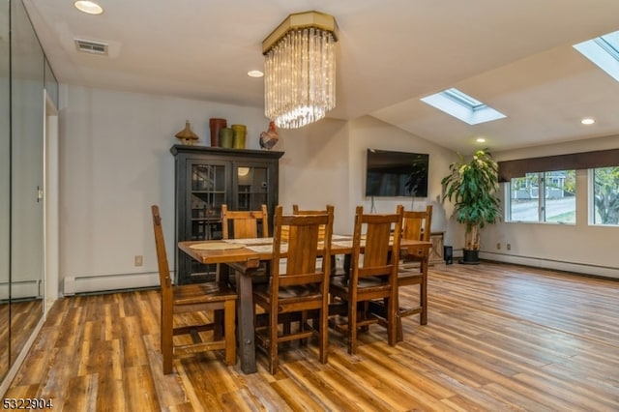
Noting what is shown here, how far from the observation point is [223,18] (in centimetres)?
276

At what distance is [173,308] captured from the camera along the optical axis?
234 cm

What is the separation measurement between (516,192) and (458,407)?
19.2 feet

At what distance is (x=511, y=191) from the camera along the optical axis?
7.00m

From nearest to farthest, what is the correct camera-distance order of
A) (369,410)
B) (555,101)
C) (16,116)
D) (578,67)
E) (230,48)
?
(369,410) < (16,116) < (230,48) < (578,67) < (555,101)

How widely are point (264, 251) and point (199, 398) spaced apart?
898 mm

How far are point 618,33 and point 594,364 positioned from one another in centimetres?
327

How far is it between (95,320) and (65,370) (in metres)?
1.11

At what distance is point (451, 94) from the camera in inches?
230

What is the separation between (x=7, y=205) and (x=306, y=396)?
6.73ft

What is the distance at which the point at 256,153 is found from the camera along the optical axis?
4.80 metres

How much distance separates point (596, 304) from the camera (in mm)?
4125

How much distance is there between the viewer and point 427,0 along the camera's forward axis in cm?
252

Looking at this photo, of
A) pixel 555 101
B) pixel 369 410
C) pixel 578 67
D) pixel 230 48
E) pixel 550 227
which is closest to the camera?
pixel 369 410

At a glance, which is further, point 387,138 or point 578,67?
point 387,138

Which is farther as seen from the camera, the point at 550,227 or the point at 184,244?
the point at 550,227

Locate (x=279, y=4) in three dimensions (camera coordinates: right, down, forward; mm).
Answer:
(-202, -1336, 2555)

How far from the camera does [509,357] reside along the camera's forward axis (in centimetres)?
267

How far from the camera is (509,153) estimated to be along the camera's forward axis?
686 centimetres

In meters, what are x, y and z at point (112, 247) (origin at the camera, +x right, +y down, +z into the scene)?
(-2.29, 0.48, 4.49)

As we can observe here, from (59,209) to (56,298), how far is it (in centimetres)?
96

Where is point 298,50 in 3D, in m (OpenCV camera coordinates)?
(-0.08, -1.13, 2.80)

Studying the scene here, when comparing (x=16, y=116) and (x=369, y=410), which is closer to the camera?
(x=369, y=410)
